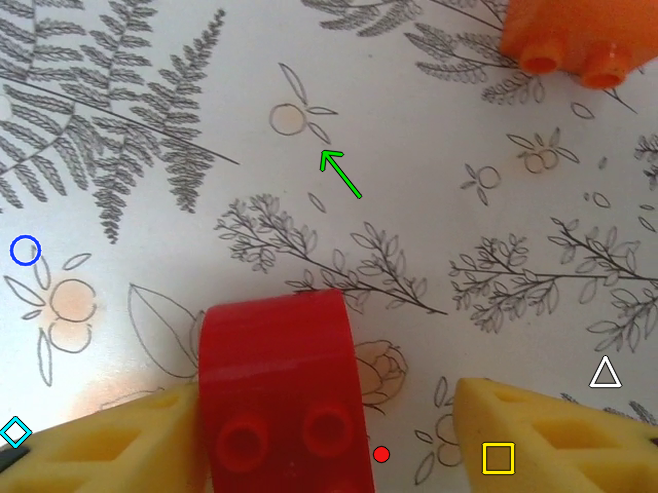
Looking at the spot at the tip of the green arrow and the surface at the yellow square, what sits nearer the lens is the surface at the yellow square.
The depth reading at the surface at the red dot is 9.9 cm.
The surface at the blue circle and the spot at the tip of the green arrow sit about 7.4 cm from each other.
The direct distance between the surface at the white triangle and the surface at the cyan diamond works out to 14.6 cm.
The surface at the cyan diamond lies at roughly 9.3 cm from the camera.
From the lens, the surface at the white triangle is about 10.3 cm away.
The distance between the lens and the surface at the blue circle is 9.3 cm.
